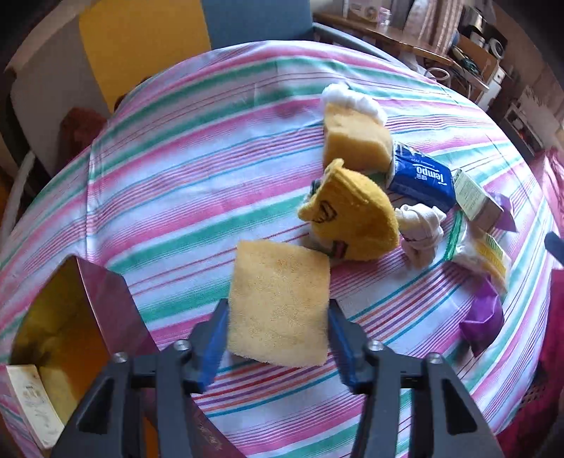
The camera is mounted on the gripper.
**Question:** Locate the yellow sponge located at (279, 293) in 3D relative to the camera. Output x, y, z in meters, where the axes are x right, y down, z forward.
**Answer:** [0.001, 0.025, 0.113]

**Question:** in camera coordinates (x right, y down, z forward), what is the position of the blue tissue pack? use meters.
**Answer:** [0.127, -0.062, 0.158]

